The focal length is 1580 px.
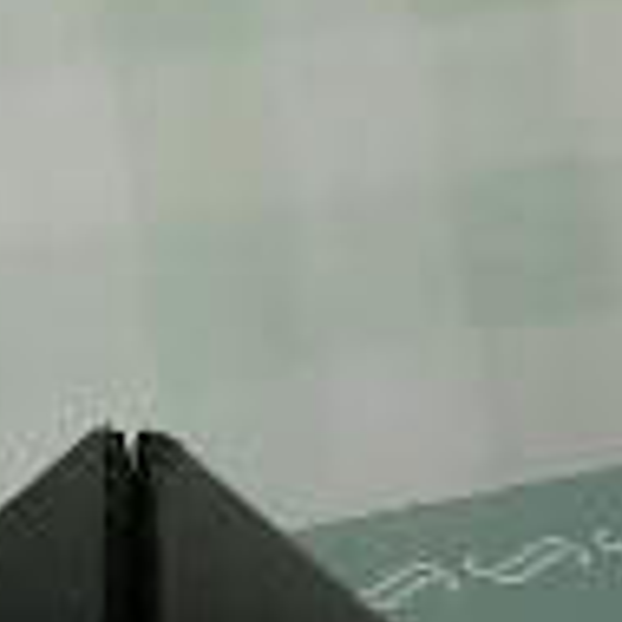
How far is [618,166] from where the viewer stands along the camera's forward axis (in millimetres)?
398

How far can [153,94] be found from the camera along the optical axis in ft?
1.203

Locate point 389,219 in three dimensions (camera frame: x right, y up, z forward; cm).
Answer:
(1.9, 2.2, 38.3)

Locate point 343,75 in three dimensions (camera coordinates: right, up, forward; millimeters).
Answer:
(8, 57, 379)

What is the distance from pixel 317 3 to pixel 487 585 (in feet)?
0.483

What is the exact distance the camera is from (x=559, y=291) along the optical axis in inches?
15.54

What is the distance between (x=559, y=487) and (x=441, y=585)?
0.125ft

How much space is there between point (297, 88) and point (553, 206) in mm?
70

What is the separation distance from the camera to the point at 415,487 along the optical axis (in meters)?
0.386

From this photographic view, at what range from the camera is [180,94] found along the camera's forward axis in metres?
0.368

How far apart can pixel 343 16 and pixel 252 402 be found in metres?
0.095

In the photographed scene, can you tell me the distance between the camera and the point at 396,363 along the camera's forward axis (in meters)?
0.384

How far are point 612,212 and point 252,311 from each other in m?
0.095

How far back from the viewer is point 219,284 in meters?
0.372

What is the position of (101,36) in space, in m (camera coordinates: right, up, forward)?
(-0.049, 0.064, 0.363)

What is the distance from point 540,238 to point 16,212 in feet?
0.422

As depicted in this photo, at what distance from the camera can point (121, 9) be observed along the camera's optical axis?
0.364m

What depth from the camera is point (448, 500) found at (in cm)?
38.8
